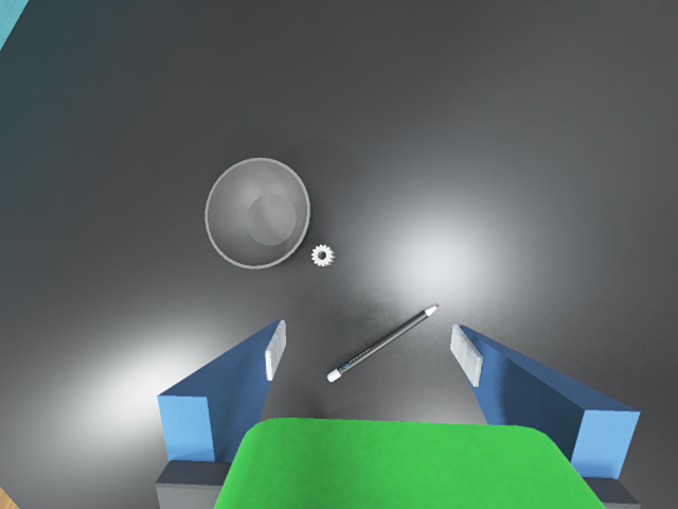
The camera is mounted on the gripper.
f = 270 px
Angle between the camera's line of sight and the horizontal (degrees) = 80
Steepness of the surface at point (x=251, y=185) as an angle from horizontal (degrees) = 51
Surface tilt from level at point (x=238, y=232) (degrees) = 45
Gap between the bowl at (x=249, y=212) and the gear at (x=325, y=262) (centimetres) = 1.7
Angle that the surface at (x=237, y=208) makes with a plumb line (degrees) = 44
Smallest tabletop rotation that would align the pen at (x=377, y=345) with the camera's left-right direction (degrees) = 35
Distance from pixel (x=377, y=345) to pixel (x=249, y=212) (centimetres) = 21.1
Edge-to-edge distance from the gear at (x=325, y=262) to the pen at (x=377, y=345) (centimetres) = 9.8
